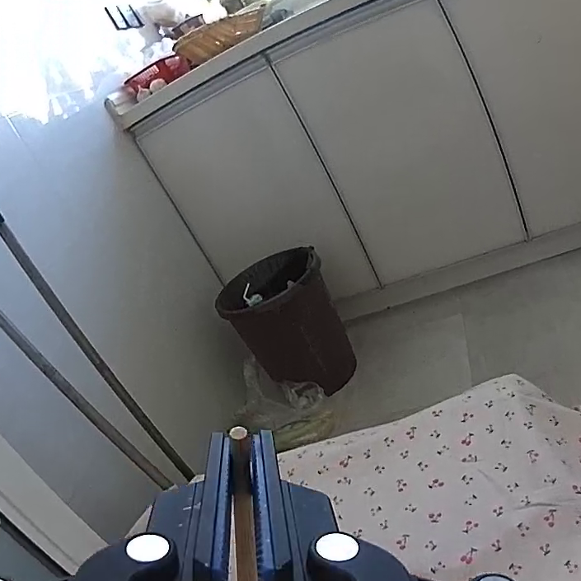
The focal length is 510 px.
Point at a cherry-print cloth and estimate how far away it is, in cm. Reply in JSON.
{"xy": [509, 480], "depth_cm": 45.1}
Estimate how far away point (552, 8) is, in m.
0.771
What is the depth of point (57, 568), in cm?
58.8
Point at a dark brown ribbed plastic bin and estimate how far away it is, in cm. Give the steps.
Position in the image: (294, 332)
Edges: (247, 344), (336, 311)
Size in the image = √((336 − 247)² + (344 − 311)²) = 95 px
True size ≈ 21.7 cm
Depth = focal length × true size ÷ size in the image = 510 × 21.7 ÷ 95 = 116.5 cm
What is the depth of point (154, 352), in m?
1.086
